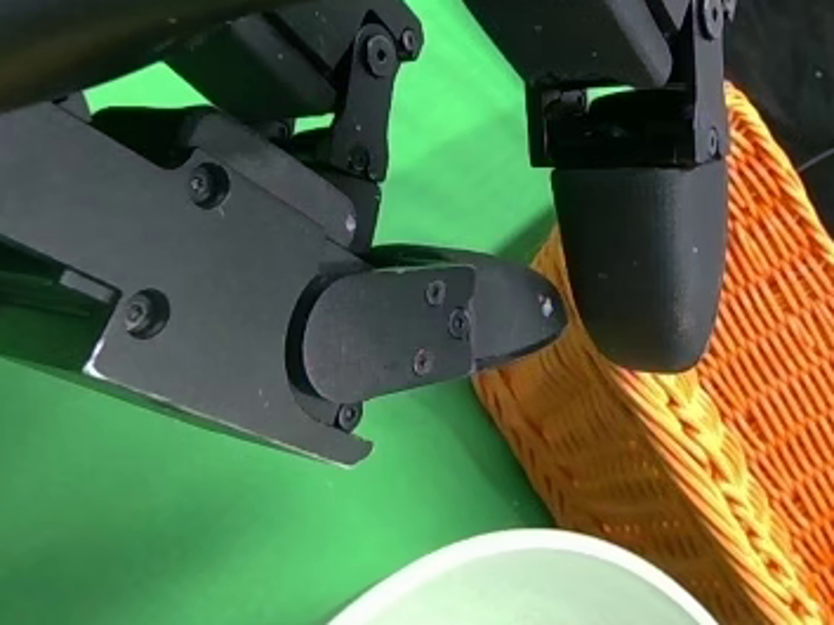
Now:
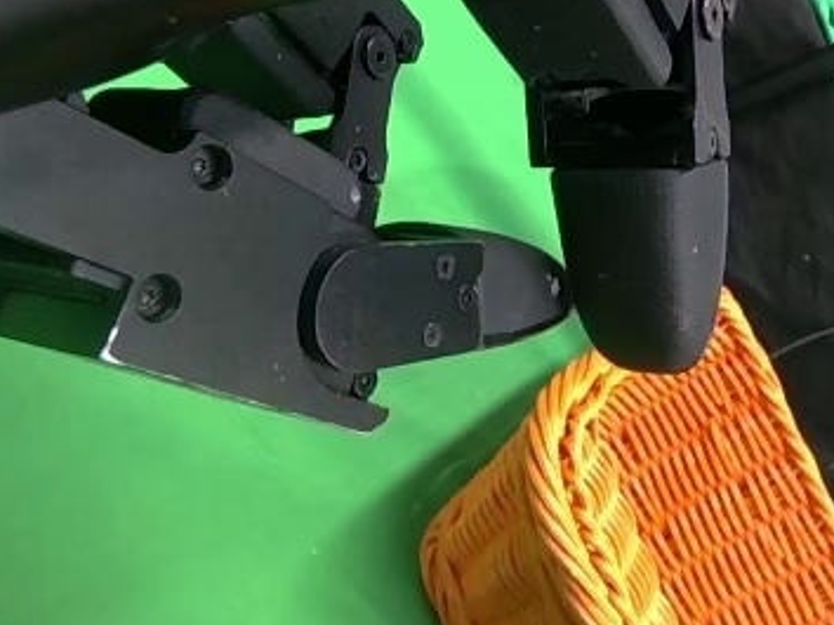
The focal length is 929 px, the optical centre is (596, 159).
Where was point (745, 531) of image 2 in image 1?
[777, 325]
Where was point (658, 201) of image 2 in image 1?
moved
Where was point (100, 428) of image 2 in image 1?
hidden
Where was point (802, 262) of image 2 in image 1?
[814, 80]
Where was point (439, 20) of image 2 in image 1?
out of view
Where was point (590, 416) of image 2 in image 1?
hidden
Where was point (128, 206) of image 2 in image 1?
on the gripper
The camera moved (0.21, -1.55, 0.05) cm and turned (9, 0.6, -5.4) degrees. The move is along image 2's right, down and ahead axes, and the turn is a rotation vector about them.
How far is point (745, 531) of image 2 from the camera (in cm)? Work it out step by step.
Same point in image 1: (777, 325)
Lens distortion: small
Corrected for the turn = (777, 325) rotated by (-9, -0.6, 5.4) degrees = (750, 497)
Disparity in y = 497 - 531 = -34 px
Pixels from centre = 497 - 159 = 338 px
Depth = (focal length * move down - pixels from centre * move ahead) / disparity = (929 * (-1.55) - 338 * 0.05) / (-34) = (-1439.95 - 16.9) / (-34) = -1456.85 / (-34) = 42.8 cm
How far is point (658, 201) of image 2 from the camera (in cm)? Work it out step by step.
Same point in image 1: it moved, so can't triangulate
Depth ≈ 12.6 cm
